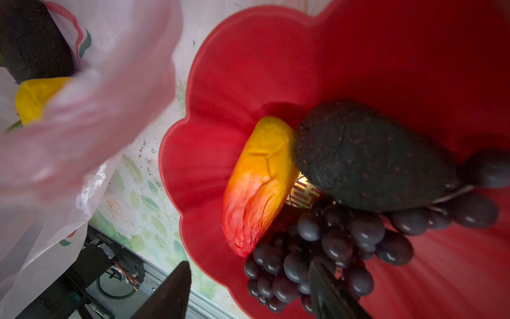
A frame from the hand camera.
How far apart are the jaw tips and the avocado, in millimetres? About 77 mm.
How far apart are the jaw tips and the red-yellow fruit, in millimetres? About 49 mm.
